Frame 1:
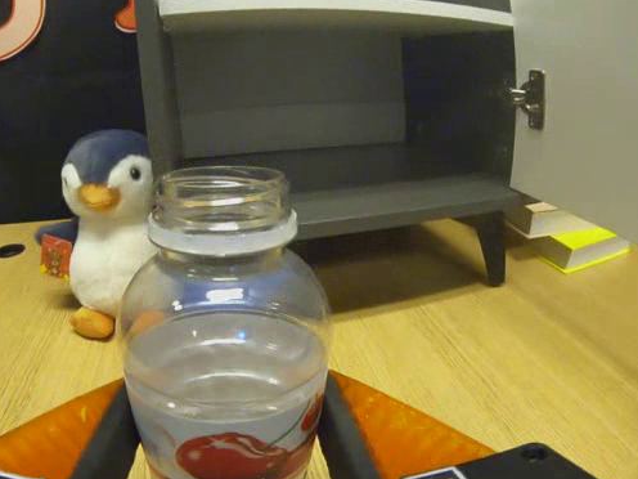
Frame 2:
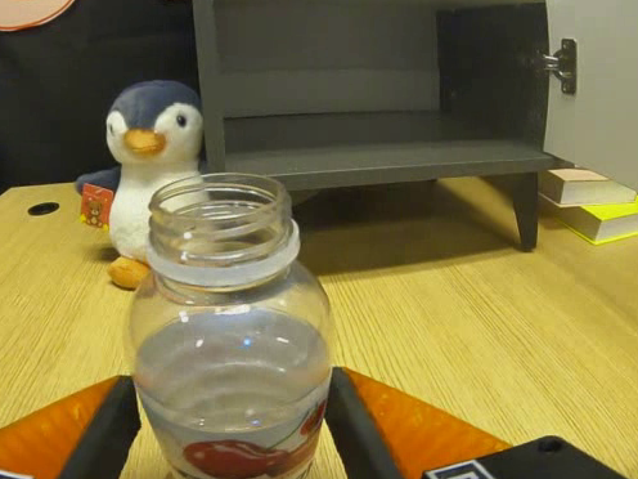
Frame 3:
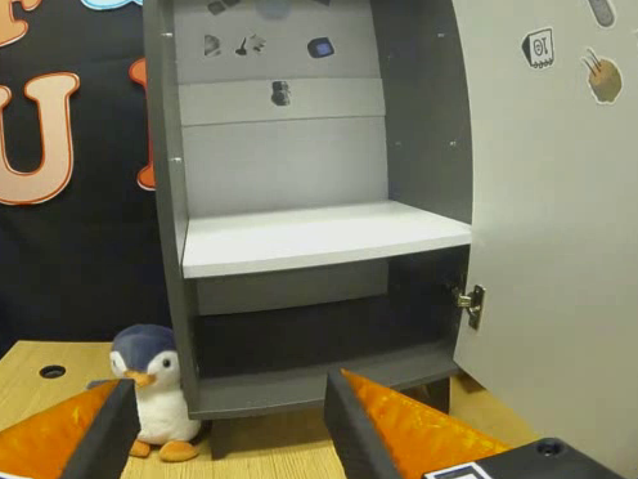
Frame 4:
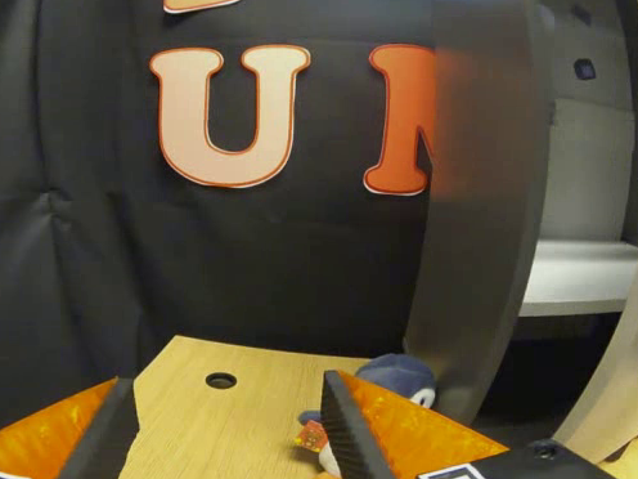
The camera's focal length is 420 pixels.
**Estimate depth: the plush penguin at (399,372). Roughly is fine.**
41 cm

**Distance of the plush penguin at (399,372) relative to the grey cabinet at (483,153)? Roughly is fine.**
27 cm

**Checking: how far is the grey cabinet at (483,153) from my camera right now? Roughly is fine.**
40 cm

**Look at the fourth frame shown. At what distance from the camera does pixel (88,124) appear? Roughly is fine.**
75 cm

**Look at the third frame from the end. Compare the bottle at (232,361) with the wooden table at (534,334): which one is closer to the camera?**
The bottle

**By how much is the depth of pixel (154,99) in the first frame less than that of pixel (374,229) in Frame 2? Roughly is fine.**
26 cm

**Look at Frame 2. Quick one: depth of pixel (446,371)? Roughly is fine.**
30 cm

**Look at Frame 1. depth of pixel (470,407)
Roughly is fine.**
30 cm

